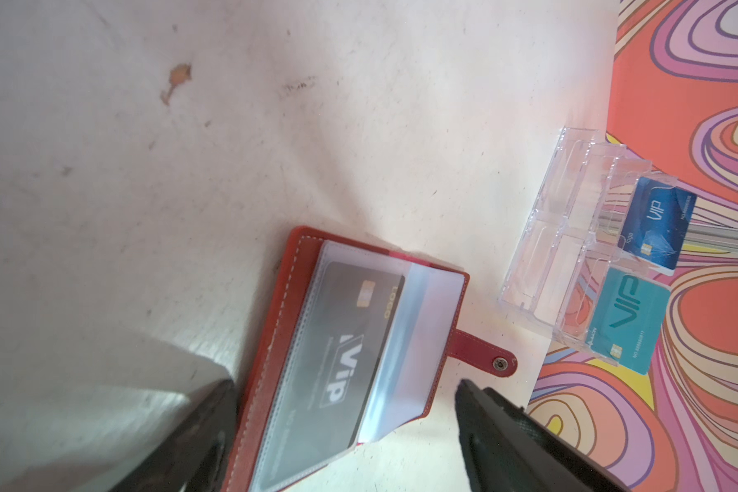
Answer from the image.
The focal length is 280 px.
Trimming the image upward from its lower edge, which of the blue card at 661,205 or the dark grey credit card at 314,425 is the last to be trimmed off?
the blue card
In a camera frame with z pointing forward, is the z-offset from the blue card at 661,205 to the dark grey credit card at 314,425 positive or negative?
negative
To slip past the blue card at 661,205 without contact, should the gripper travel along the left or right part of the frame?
left
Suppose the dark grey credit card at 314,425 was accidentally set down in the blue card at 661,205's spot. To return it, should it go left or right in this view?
left
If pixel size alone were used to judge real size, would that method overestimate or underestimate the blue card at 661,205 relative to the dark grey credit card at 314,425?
underestimate
